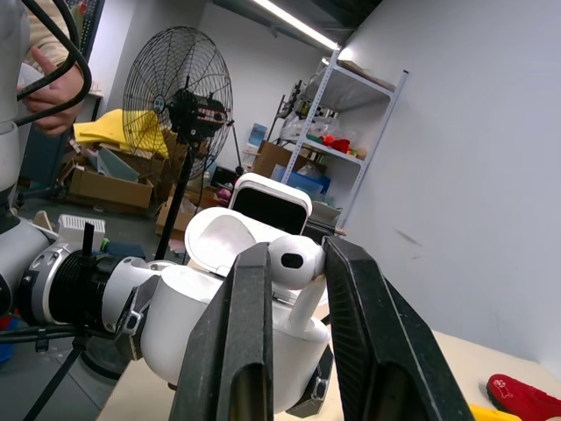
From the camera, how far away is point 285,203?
195mm

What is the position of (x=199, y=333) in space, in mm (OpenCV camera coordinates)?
(-14, 24, 65)

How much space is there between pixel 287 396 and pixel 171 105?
1.12 metres

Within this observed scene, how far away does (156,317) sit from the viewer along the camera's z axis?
0.14m

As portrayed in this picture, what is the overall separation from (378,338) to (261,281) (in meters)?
0.03

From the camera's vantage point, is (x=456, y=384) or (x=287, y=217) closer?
(x=456, y=384)

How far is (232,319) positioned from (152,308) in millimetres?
92

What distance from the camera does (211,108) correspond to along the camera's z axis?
3.619 feet

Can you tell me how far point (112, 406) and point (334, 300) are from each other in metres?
0.25

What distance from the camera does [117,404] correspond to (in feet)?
0.84

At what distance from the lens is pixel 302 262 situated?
0.10m

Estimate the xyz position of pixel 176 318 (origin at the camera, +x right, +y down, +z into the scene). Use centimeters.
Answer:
(-3.8, 4.2, 13.1)

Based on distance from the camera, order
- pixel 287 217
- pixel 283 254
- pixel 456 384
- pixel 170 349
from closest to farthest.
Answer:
pixel 456 384, pixel 283 254, pixel 170 349, pixel 287 217

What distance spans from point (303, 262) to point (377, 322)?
3.3cm

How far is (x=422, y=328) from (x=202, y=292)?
0.09 meters

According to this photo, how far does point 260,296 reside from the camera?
69 millimetres

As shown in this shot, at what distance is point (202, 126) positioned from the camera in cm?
111.4

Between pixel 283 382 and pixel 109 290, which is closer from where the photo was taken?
pixel 283 382

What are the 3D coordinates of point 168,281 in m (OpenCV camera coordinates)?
(-0.042, 0.029, 0.137)

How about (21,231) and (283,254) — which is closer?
(283,254)

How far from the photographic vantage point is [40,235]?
11.25 inches

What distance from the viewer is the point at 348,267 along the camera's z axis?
0.08 meters

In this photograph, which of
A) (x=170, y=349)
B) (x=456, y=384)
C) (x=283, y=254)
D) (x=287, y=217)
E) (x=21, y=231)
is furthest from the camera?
(x=21, y=231)
